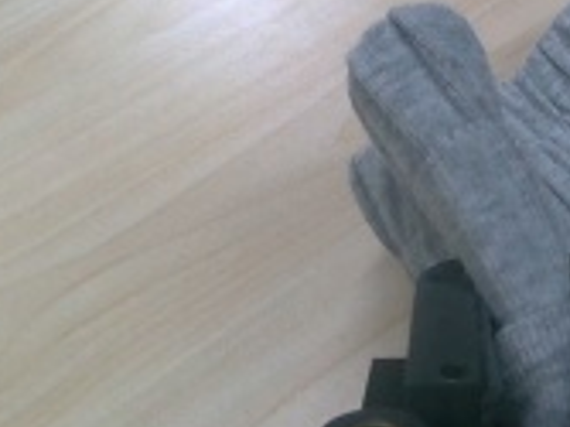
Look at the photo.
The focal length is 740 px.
Which is at less depth: the surface at [547, 264] or the surface at [482, 87]? Answer: surface at [547, 264]
Which is at less depth: the grey fabric @ [465, 121] or the surface at [233, 29]? Answer: grey fabric @ [465, 121]
Which is at less depth: the surface at [547, 155] or the surface at [196, 66]? Answer: surface at [547, 155]
please estimate depth for the surface at [349, 121]
I need it in millimetres. Digits only. Answer: 196
What depth does the camera see the surface at [189, 254] at? I need it in millimetres. Digits only. Answer: 184
What is the distance between the surface at [189, 254] and the grey fabric @ [465, 121], measured point to point? I need it in millimetres. Digits only. Answer: 86
